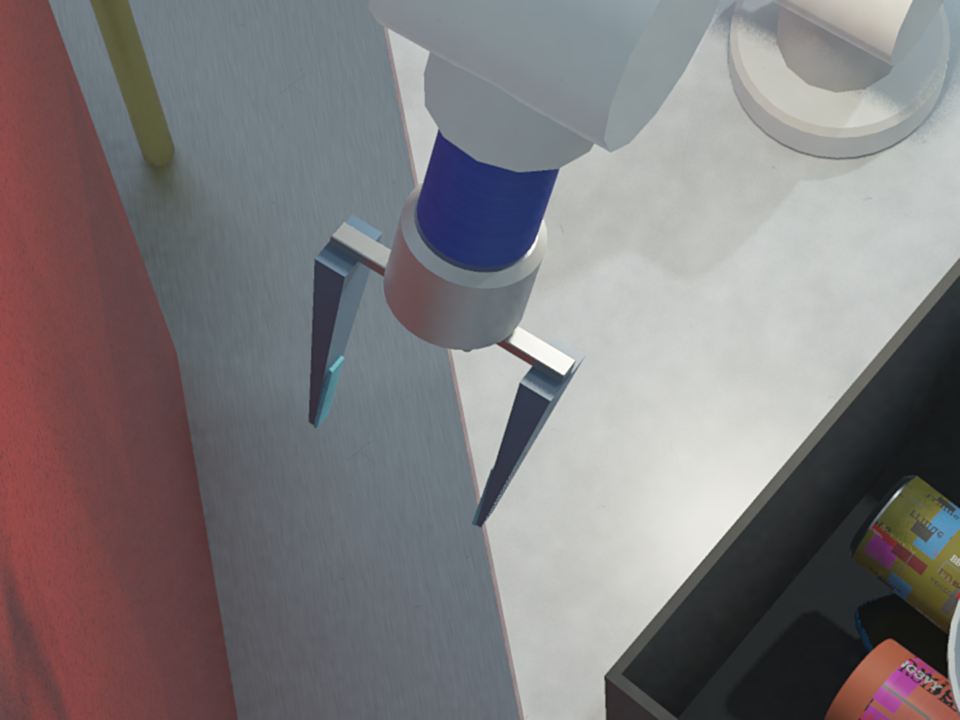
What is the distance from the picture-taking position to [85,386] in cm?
191.4

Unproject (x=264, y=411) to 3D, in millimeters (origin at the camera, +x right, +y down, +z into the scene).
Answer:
(-175, 42, 2752)

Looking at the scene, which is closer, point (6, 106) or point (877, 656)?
point (877, 656)

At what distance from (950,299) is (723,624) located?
0.663 ft

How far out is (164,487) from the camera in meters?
2.360

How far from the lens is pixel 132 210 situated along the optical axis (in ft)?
9.249

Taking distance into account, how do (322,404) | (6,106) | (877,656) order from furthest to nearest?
(6,106)
(877,656)
(322,404)

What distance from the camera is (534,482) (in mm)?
1812

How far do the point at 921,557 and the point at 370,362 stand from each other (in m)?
1.139

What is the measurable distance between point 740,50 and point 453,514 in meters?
0.921

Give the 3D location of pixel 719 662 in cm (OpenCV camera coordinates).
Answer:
(12.4, 15.7, 175.6)

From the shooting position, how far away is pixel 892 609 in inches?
68.51

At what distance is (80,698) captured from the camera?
5.213 feet

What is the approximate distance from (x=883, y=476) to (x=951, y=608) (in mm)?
147

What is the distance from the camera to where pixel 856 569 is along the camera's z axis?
1.784m

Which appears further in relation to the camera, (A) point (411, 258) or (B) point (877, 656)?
(B) point (877, 656)

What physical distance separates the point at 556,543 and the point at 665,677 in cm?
16.8

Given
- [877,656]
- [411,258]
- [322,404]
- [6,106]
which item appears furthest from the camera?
[6,106]

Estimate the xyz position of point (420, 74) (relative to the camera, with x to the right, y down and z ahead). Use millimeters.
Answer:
(-33, -160, 1899)

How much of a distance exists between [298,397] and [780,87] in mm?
975

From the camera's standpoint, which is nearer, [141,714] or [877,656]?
[877,656]

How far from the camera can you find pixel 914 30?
69.12 inches

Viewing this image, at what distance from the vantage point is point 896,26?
1.714 metres
